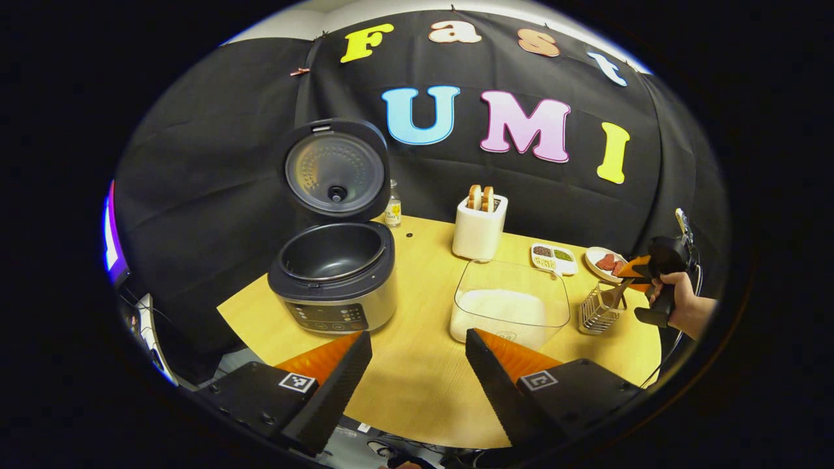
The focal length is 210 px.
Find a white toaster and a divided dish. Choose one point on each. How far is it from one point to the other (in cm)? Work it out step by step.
White toaster: at (479, 226), depth ≈ 51.8 cm
Divided dish: at (554, 258), depth ≈ 55.4 cm
Offset across the image ≈ 29.1 cm
Depth offset = 55.4 - 51.8 = 3.6 cm
Total distance = sqrt(offset across the image^2 + depth offset^2) = sqrt(29.1^2 + 3.6^2) = 29.3 cm
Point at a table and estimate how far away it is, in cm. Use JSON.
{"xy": [417, 378], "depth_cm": 26.8}
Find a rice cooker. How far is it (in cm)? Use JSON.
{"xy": [333, 277], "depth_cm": 28.1}
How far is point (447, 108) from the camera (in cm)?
65.7
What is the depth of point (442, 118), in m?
0.684
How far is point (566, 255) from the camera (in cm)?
56.6
